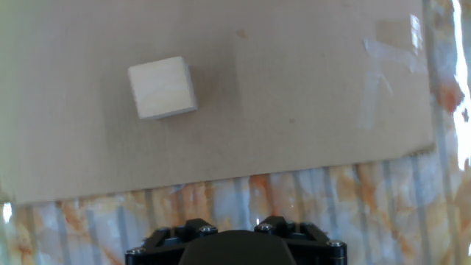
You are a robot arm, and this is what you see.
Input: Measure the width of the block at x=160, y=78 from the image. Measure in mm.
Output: I'd say 66 millimetres.
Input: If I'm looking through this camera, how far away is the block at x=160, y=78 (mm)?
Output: Its depth is about 376 millimetres.
